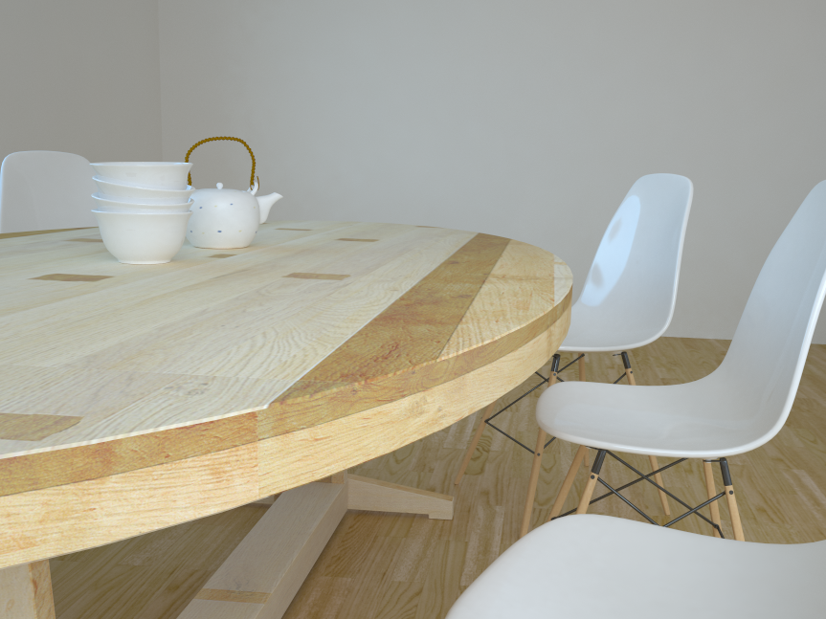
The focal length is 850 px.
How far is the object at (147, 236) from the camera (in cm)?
135.8
